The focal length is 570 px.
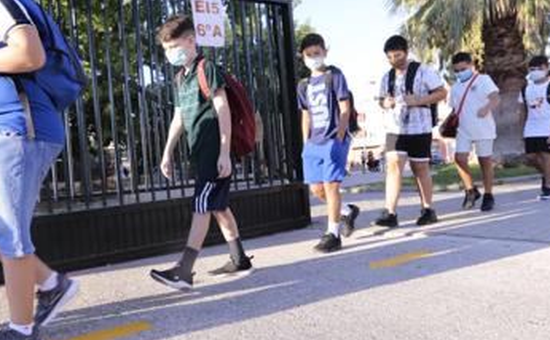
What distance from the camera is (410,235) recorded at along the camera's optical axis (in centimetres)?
530

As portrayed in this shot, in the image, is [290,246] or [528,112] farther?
[528,112]

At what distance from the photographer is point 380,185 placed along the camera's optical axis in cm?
1226

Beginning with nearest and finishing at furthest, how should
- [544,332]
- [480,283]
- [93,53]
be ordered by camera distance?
[544,332]
[480,283]
[93,53]

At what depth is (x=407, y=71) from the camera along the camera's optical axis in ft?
19.7

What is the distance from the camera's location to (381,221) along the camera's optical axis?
5822 mm

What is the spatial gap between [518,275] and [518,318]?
0.87 m

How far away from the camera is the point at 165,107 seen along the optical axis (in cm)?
571

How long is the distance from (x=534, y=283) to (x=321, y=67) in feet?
7.69

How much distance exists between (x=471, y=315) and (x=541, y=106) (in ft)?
18.9

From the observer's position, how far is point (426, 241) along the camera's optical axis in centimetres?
493

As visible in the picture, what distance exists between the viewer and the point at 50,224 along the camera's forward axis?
4355 millimetres

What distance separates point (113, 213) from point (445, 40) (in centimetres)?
1190

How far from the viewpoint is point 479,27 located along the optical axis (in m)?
13.8

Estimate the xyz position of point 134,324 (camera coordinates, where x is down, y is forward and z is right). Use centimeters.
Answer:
(83, 299, -75)

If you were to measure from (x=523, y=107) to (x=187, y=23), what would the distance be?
6.10 metres

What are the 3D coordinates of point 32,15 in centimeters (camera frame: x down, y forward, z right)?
(-72, 249, -112)

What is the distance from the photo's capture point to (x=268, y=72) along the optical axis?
6310 millimetres

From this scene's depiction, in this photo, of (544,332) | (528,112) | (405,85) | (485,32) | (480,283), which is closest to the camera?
(544,332)

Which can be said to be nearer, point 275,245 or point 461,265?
point 461,265

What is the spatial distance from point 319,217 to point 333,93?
2.81m

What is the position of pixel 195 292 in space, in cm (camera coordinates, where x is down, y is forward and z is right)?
(79, 362, -52)

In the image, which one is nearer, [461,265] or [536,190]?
[461,265]
